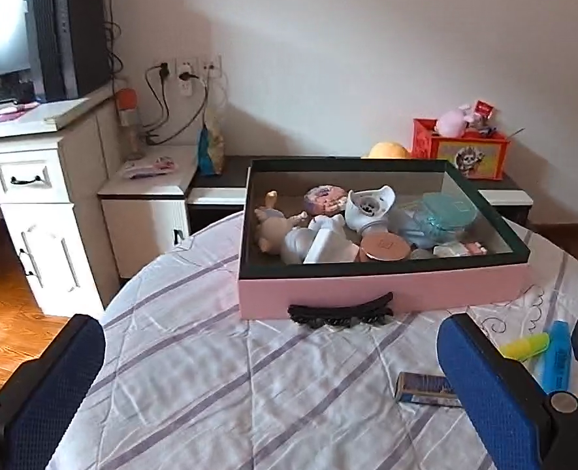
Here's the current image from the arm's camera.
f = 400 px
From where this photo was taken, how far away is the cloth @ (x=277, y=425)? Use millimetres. 262 millimetres
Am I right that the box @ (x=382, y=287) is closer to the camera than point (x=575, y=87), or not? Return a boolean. True
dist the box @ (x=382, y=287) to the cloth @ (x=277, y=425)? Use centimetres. 15.1 centimetres
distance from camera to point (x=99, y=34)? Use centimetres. 114.5 centimetres
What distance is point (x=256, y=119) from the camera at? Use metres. 1.459 metres
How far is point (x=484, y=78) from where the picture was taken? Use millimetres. 1370 millimetres
